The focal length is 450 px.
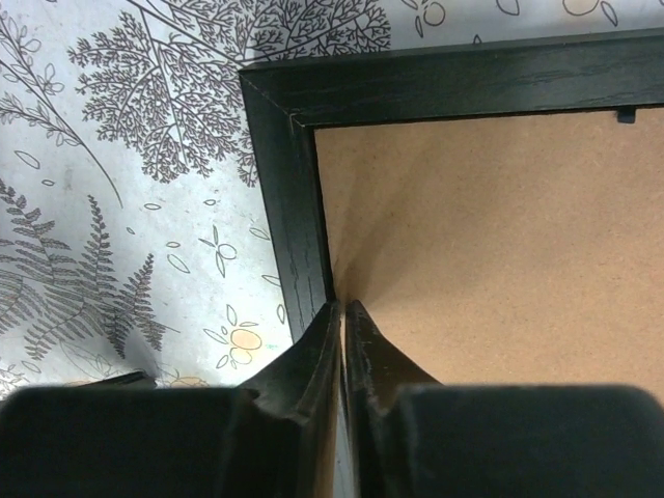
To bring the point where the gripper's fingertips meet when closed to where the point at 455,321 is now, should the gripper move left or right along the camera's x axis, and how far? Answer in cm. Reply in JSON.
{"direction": "right", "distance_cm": 3.9}

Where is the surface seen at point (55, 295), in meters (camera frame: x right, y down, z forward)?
(-0.113, 0.019, 0.185)

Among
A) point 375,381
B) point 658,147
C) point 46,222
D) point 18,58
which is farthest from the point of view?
point 46,222

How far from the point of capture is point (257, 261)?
162 mm

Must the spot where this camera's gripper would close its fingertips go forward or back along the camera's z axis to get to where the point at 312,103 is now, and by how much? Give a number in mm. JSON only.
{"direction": "back", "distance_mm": 33}

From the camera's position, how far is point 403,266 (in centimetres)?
14.5

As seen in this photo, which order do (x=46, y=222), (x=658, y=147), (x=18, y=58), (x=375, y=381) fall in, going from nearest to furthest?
(x=375, y=381) < (x=658, y=147) < (x=18, y=58) < (x=46, y=222)

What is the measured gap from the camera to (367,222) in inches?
5.45

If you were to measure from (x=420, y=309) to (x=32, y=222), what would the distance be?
0.475ft

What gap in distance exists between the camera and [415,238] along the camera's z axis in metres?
0.139

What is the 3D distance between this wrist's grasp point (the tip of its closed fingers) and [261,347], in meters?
0.051

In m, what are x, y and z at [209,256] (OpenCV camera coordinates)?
(-0.044, 0.003, 0.164)

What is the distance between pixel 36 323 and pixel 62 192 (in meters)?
0.071

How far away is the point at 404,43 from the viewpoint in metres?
0.119

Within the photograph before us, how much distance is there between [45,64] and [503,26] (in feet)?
0.432

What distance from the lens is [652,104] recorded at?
0.107 m

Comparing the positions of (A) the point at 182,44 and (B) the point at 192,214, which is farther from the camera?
(B) the point at 192,214

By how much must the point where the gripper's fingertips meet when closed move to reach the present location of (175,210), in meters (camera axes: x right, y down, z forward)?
(-0.057, -0.033, 0.007)

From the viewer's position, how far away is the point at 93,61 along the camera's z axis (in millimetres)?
133

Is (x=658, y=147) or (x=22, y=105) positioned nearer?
(x=658, y=147)

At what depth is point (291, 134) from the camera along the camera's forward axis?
0.121 m

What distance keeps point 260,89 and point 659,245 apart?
0.122m

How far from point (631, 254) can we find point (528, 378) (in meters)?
0.058

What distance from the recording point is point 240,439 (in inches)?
1.26

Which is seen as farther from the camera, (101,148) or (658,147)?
(101,148)

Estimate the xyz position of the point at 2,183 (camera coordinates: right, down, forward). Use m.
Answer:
(-0.116, -0.023, 0.160)

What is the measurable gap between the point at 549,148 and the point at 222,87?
0.094m
